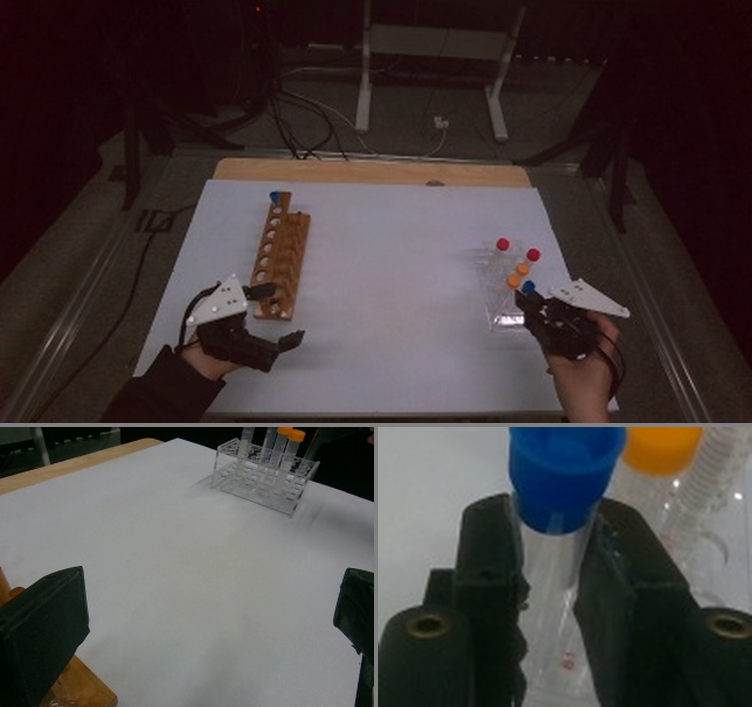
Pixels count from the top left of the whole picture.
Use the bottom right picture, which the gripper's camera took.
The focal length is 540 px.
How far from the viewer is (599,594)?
0.088 m

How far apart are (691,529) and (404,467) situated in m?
0.158

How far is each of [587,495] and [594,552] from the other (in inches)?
1.00

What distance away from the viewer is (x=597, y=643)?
0.300ft

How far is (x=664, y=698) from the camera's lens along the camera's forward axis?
0.084 meters

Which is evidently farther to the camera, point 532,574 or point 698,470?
point 698,470

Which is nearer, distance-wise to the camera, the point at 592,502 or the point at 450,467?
the point at 592,502

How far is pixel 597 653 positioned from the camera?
9.2cm

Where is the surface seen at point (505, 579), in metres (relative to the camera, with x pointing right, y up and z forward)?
(-0.008, -0.002, 0.075)

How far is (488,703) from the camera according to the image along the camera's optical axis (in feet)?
0.266

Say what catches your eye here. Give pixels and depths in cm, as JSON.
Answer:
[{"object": "orange-capped tube", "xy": [656, 450], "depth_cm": 13.8}, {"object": "blue-capped tube", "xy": [562, 482], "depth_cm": 6.3}]

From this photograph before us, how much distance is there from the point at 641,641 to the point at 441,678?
0.099ft

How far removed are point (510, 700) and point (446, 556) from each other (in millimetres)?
176

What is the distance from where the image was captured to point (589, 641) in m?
0.094

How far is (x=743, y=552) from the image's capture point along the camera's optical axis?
27.3 centimetres

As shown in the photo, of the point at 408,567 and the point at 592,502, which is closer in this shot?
the point at 592,502

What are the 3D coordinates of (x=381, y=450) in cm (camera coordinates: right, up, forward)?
(-10.1, 6.4, 28.3)

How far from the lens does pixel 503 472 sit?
0.933 feet
